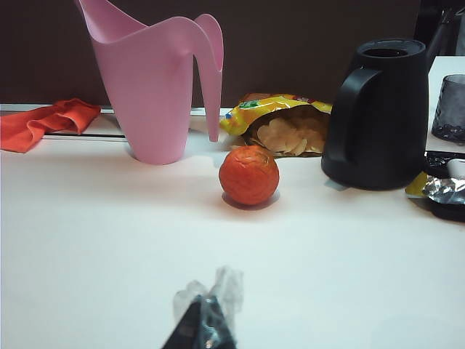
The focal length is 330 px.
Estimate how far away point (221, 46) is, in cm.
42.3
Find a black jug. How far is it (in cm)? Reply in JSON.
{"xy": [375, 145], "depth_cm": 41.1}
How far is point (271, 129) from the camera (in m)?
0.55
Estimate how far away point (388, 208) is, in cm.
40.4
